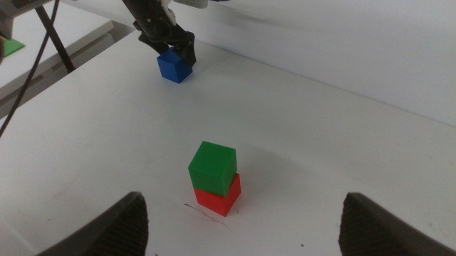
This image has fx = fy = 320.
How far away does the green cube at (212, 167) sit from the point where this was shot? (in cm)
41.5 centimetres from the camera.
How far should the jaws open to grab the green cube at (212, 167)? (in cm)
About 6.3 centimetres across.
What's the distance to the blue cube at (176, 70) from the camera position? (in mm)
It's 683 millimetres away.
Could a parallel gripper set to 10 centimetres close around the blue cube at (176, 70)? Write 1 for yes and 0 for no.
1
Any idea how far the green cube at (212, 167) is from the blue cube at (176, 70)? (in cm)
Best guess: 33.1 centimetres.
